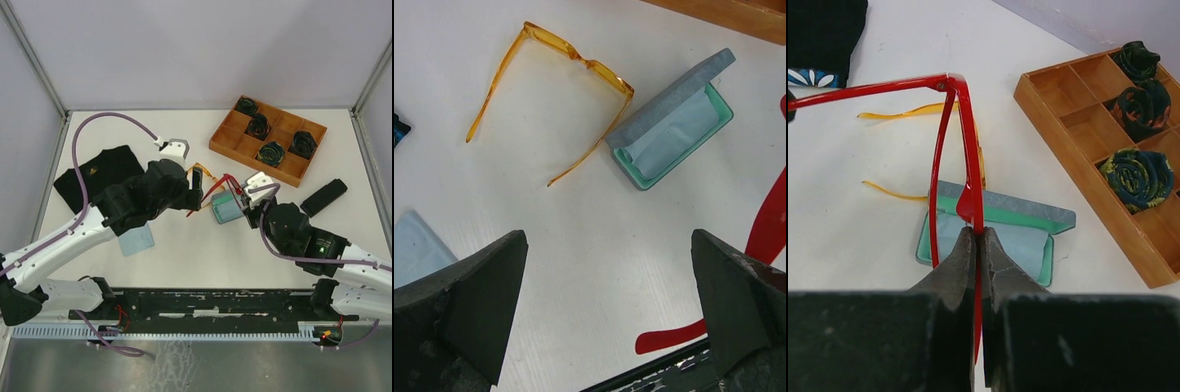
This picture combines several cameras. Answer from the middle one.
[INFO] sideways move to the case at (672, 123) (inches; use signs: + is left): -3
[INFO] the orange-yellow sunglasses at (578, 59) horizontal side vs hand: left
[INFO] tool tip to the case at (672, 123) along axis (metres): 0.25
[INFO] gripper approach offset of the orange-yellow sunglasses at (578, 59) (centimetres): 28
